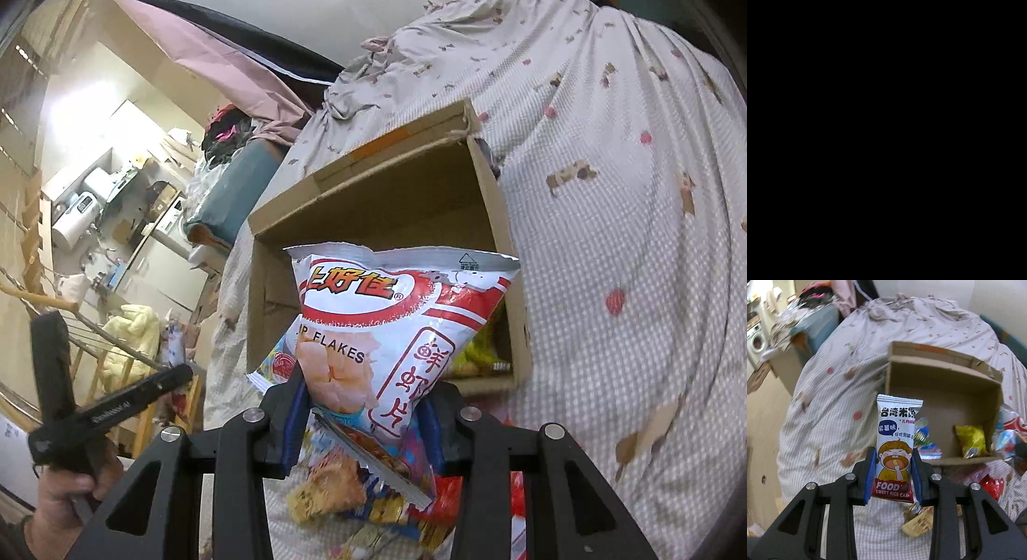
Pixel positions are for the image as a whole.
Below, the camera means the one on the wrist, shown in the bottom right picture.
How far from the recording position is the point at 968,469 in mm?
258

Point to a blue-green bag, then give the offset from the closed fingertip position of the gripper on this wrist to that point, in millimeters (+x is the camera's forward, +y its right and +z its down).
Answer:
(924,435), offset (122, 68, -3)

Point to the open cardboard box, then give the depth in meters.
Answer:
(946, 366), 0.230 meters

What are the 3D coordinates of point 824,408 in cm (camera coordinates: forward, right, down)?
(33.1, -17.0, -3.1)

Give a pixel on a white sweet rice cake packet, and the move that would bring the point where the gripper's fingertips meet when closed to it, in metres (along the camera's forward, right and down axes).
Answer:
(896, 435), offset (-0.021, 0.003, -0.020)

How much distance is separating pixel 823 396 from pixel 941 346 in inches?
21.89

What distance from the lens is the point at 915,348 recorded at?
14.38 inches

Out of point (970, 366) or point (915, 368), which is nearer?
point (915, 368)

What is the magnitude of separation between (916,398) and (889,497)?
260 millimetres

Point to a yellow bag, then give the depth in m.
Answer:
(971, 440), 0.255 m

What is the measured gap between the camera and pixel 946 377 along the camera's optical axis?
0.842 ft

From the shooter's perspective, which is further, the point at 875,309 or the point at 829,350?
the point at 875,309

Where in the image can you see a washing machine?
(756,340)

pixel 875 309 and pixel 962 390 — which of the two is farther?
pixel 875 309

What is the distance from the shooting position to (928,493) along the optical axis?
0.066 m

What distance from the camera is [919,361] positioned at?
0.765ft

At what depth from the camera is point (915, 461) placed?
9.7 centimetres

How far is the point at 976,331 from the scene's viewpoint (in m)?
0.650

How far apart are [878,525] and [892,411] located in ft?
0.769

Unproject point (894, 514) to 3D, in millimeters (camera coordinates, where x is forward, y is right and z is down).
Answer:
(216, 13, 188)

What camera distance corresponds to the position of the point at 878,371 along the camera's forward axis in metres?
0.409

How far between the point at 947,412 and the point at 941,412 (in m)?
0.018
